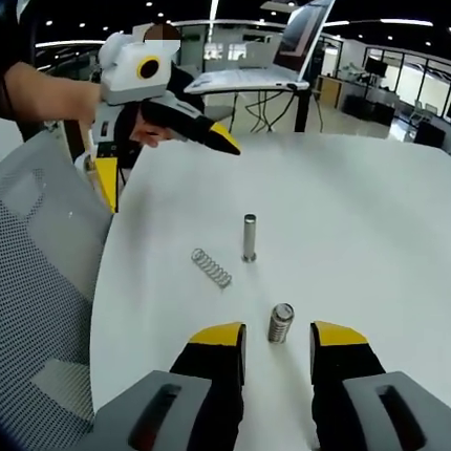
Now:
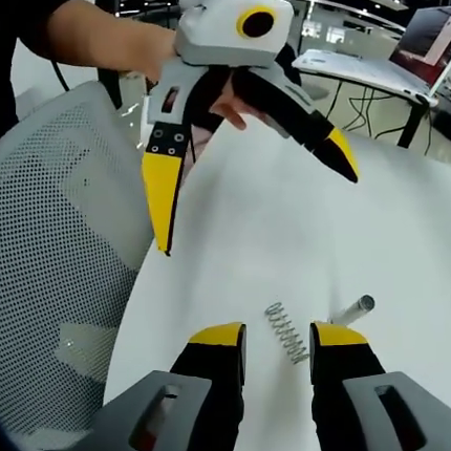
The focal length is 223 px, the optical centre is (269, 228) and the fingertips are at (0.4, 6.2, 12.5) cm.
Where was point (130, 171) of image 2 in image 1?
[79, 201]
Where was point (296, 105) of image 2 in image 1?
[185, 115]
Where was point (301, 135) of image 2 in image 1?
[193, 135]
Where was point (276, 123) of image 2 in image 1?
[176, 132]
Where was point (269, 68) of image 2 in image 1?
[163, 96]
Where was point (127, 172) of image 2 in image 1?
[76, 203]
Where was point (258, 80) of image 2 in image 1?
[157, 105]
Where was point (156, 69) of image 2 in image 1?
[90, 113]
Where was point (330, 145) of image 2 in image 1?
[213, 134]
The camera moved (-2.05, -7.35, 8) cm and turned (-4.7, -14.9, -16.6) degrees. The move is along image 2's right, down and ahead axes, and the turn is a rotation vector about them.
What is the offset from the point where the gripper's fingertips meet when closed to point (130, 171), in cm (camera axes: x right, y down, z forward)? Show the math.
Match in image 1: (79, 201)
Lens distortion: too large to triangulate
Estimated depth ≈ 19.0 cm
Right of the camera ≈ -14.2 cm
Down from the camera ≈ -5.9 cm
From the fingertips = (right, down, depth) - fingertips = (-14.2, -5.9, 19.0) - (0.4, 6.2, 12.5) = (-14.6, -12.1, 6.5) cm
If I closed now, would that point be between the fingertips? no
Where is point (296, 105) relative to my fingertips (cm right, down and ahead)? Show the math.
Match in image 1: (185, 115)
Lens distortion: too large to triangulate
Estimated depth ≈ 15.6 cm
Right of the camera ≈ 2.1 cm
Down from the camera ≈ -9.8 cm
From the fingertips = (right, down, depth) - fingertips = (2.1, -9.8, 15.6) - (0.4, 6.2, 12.5) = (1.7, -16.0, 3.1) cm
If I closed now, would that point be between the fingertips? no
